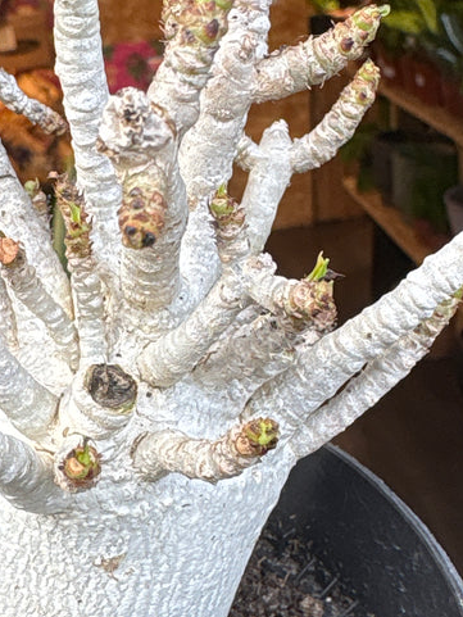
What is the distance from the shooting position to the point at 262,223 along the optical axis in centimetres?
70

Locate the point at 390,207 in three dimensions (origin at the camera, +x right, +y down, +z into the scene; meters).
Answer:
(0.41, -0.26, 2.65)

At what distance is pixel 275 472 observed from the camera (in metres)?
0.64

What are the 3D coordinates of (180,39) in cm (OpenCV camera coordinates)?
(-2, -11, 41)

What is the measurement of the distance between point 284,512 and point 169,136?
0.54 m

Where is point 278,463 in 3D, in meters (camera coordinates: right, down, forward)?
(0.03, 0.10, 0.64)

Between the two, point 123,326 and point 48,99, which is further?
point 48,99

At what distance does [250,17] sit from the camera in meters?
0.60

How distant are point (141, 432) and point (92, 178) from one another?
0.14 m

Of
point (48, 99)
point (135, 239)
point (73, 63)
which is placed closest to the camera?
point (135, 239)

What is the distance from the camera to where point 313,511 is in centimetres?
84

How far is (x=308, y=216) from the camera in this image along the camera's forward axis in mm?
3069

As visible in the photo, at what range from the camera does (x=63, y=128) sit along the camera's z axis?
0.75 meters

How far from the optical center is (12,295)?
637mm

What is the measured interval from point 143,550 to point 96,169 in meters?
0.22

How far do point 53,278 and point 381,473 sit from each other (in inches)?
58.9

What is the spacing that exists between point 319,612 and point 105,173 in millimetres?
421

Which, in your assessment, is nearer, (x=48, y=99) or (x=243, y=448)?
(x=243, y=448)

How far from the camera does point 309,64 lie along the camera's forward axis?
62 cm

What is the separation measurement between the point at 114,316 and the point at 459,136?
5.44 feet

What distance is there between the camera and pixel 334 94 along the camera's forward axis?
10.3 feet

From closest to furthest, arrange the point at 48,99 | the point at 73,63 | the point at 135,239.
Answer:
the point at 135,239 < the point at 73,63 < the point at 48,99
